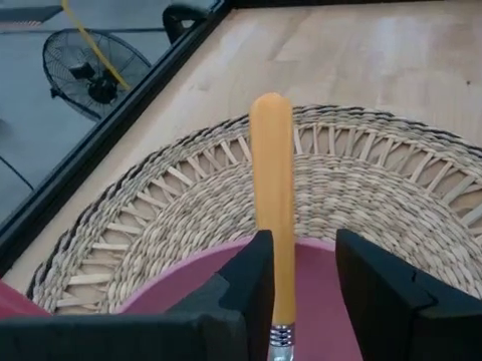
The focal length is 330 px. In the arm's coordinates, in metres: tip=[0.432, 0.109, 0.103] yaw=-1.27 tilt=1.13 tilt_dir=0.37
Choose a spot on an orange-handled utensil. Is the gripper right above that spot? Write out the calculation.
Orange-handled utensil: at (272, 217)
Where the gripper would land: (312, 297)
Gap right in the image: about -0.010 m
Gap up in the image: about 0.011 m
Image right, in the arm's axes = (cos(yaw), sin(yaw)) = (cos(-1.27), sin(-1.27)) = (0.296, -0.955)
Image up, in the arm's axes = (-sin(yaw), cos(yaw)) = (0.955, 0.296)
Move = gap right * image right + gap up * image up = -0.010 * (0.296, -0.955) + 0.011 * (0.955, 0.296) = (0.008, 0.013) m
New position = tip + move = (0.432, 0.109) + (0.008, 0.013) = (0.440, 0.122) m
Length of the move = sqrt(0.008^2 + 0.013^2) = 0.015 m
Lined up (within 0.02 m)? 0.015 < 0.02, so yes
